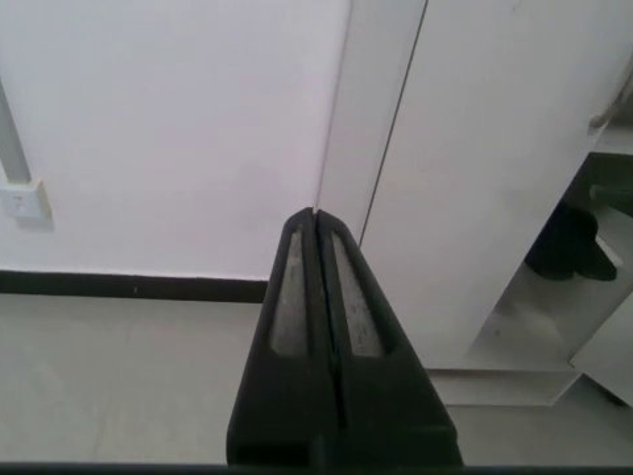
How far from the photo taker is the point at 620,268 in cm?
83.2

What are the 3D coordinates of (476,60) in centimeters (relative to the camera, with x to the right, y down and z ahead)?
(17.5, -19.6, 48.5)

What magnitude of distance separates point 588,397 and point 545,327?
10.03 inches

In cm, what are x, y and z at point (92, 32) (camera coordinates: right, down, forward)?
(-37.2, -34.1, 67.1)

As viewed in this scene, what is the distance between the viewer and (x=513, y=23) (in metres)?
0.47

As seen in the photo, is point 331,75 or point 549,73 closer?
point 549,73

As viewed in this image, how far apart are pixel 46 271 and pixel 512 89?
99.4 cm

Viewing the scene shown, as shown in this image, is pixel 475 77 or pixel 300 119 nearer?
pixel 475 77

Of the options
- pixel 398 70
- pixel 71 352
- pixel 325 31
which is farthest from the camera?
pixel 71 352

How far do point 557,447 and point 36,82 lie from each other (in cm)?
129.9

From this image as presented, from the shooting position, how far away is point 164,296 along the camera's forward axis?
1.02 metres

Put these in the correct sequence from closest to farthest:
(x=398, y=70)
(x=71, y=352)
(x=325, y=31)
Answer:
1. (x=398, y=70)
2. (x=325, y=31)
3. (x=71, y=352)

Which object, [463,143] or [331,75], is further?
[331,75]

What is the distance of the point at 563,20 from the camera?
47.7cm

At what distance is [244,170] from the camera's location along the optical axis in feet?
2.83

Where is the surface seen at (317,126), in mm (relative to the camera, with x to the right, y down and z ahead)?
(-2, -215, 826)

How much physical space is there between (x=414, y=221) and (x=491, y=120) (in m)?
0.16

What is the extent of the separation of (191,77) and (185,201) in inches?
10.24

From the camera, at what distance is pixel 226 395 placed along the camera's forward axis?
2.898 feet

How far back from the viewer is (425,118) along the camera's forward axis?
1.699 feet

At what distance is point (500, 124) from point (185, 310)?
796 millimetres

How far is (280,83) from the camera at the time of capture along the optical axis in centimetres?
76.9

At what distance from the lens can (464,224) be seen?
64.0 centimetres
